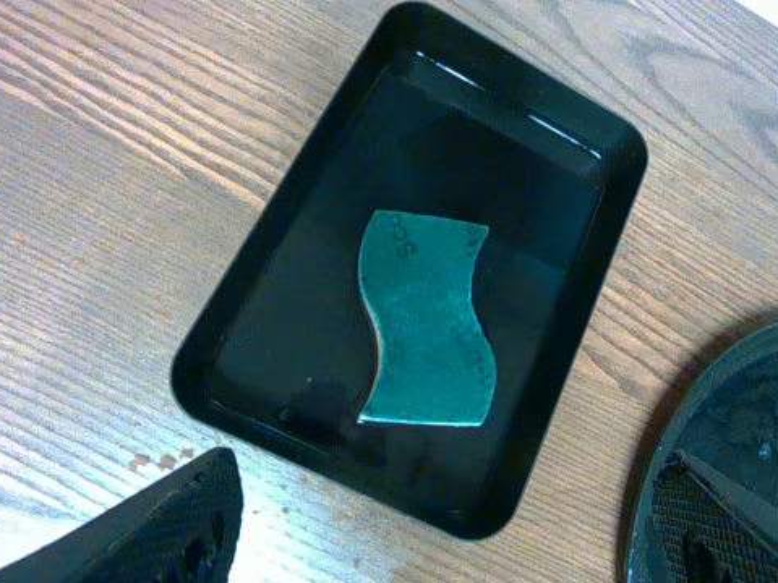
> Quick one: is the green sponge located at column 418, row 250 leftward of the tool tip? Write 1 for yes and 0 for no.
1
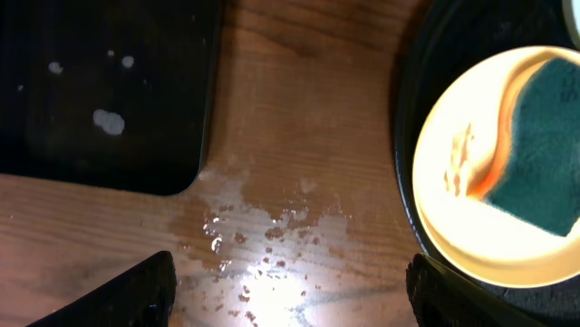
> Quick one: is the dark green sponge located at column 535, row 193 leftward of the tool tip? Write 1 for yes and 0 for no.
0
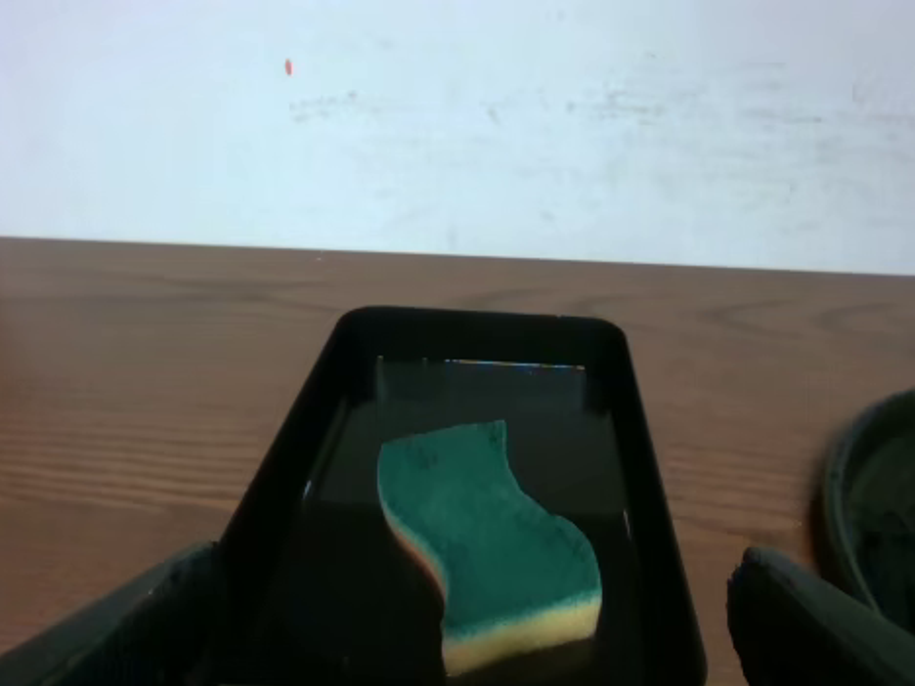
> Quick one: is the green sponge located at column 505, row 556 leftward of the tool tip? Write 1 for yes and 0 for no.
0
